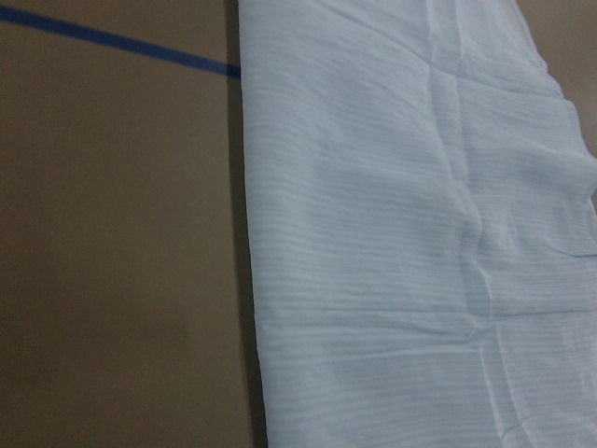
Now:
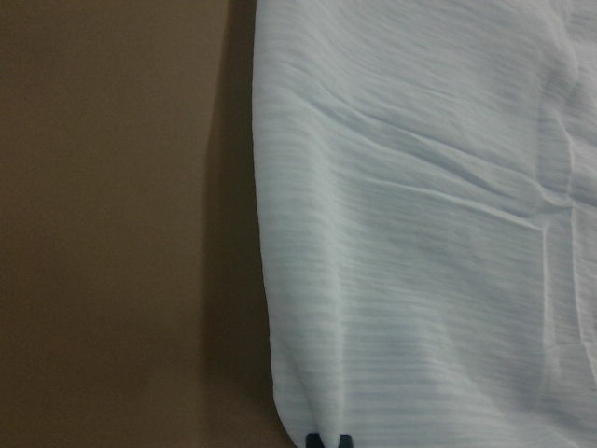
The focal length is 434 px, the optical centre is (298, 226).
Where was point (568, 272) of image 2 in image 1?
[502, 374]
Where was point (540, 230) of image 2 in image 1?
[477, 351]
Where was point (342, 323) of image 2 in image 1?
out of view
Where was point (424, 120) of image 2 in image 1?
[384, 298]
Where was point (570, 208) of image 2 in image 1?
[494, 327]
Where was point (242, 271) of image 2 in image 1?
out of view
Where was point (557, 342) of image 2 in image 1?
[504, 430]
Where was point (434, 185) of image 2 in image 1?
[400, 344]
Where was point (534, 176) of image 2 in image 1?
[465, 311]
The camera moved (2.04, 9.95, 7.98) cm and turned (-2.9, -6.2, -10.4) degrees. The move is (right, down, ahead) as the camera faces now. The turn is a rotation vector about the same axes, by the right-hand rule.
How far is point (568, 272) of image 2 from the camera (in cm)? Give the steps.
Match in image 1: (502, 374)
Lens distortion: small
Without the rotation = (502, 374) rotated by (2.9, 6.2, 10.4) degrees = (528, 397)
Shift in y = 397 - 272 = 125 px
Pixels from centre = 397 - 226 = 171 px
Depth = (focal length * move down - pixels from centre * move ahead) / shift = (434 * 9.95 - 171 * 7.98) / 125 = (4318.3 - 1364.58) / 125 = 2953.72 / 125 = 23.6 cm
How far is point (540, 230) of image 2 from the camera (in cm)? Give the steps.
Match in image 1: (477, 351)
Lens distortion: small
Without the rotation = (477, 351) rotated by (2.9, 6.2, 10.4) degrees = (506, 369)
Shift in y = 369 - 230 = 139 px
Pixels from centre = 369 - 226 = 143 px
Depth = (focal length * move down - pixels from centre * move ahead) / shift = (434 * 9.95 - 143 * 7.98) / 139 = (4318.3 - 1141.14) / 139 = 3177.16 / 139 = 22.9 cm
